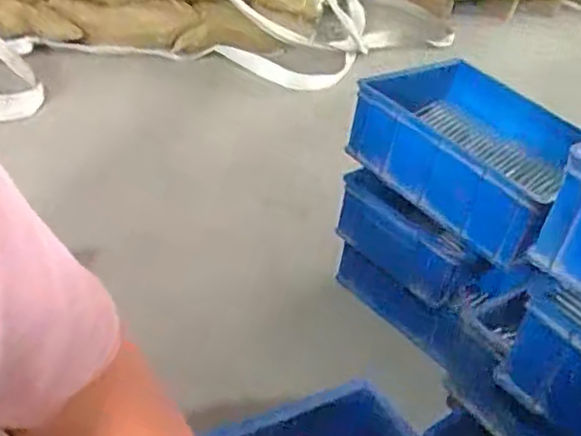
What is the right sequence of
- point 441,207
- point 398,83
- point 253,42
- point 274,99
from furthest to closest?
point 253,42
point 274,99
point 398,83
point 441,207

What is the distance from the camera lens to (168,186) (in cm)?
153.3

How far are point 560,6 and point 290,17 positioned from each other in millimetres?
1308

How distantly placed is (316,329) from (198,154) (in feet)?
1.629

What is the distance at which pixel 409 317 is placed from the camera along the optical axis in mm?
1123

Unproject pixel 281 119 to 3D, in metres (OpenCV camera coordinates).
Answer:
(-0.021, -0.233, 1.537)

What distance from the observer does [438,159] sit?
3.284 feet

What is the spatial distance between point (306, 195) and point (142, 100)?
0.525 m

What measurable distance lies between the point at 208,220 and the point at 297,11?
2.425 feet

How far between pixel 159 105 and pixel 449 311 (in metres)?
0.925

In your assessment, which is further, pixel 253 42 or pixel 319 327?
pixel 253 42

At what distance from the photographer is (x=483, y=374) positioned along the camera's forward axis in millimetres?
855

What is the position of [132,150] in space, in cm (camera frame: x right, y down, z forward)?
(-38.1, -16.3, 157.9)

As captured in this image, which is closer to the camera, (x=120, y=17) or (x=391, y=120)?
(x=391, y=120)

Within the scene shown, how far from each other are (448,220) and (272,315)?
0.569 m

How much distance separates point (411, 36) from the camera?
2.352m

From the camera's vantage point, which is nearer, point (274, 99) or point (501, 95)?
point (501, 95)

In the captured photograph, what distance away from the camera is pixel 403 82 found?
1.153m

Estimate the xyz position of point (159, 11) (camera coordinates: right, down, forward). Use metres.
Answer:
(-0.351, -0.551, 1.744)

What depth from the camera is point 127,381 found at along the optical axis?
1.290 feet

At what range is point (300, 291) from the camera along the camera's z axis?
1.444 m

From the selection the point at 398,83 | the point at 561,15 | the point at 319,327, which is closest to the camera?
the point at 398,83

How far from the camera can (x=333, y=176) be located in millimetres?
1389
